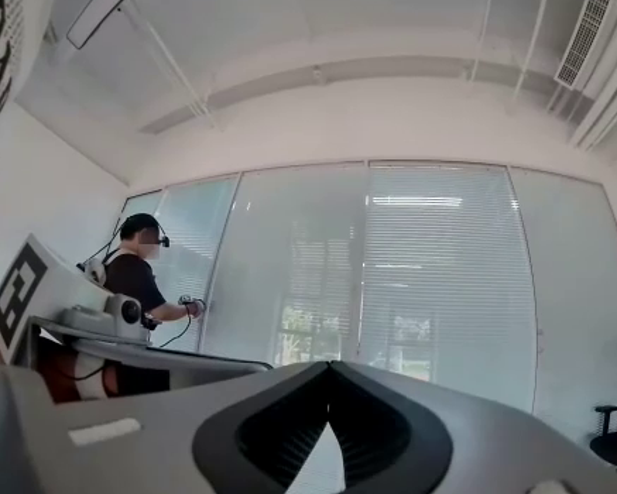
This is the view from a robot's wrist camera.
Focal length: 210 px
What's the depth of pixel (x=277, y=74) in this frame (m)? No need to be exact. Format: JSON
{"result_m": 2.16}
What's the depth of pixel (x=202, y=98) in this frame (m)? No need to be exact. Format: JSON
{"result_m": 2.31}
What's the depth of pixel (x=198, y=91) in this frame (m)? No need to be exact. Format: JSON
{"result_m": 2.27}
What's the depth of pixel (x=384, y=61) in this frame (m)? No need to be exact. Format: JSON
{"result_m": 1.82}
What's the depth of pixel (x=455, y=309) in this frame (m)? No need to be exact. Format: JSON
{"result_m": 1.09}
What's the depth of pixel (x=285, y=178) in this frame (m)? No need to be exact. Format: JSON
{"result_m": 1.80}
